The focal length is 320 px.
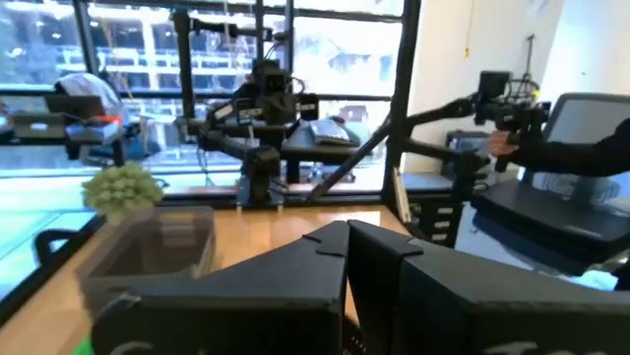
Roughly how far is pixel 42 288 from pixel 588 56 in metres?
3.734

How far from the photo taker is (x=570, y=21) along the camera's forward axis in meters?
2.775

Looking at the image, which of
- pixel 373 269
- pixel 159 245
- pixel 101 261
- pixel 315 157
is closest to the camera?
pixel 373 269

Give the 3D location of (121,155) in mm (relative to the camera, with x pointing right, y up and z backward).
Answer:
(-1380, 181, -2223)

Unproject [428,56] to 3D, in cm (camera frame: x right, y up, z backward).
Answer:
(96.7, 108.2, -276.2)

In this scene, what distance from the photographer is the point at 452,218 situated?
99.0 cm

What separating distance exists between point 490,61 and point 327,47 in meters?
1.551

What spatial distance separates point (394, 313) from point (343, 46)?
11.562 ft

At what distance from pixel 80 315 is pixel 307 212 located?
0.537 meters

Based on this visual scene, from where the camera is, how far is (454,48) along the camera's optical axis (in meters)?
2.774

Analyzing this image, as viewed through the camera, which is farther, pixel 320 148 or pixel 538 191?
pixel 538 191

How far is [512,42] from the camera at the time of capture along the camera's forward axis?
2832 millimetres

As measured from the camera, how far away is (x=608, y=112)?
1411mm

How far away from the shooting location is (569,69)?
2834mm

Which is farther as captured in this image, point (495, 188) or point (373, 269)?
point (495, 188)

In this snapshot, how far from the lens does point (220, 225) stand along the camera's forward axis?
0.790m

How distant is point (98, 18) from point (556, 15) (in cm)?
413.4

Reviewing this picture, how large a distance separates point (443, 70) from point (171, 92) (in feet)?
8.473

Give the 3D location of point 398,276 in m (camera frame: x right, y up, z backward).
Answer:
(0.016, -0.019, -0.065)

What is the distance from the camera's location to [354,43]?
129.50 inches

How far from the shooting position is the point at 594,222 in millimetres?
1410

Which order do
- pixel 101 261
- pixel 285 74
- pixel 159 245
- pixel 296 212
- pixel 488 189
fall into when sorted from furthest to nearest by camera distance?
1. pixel 488 189
2. pixel 296 212
3. pixel 285 74
4. pixel 159 245
5. pixel 101 261

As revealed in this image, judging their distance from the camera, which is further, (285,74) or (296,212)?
(296,212)
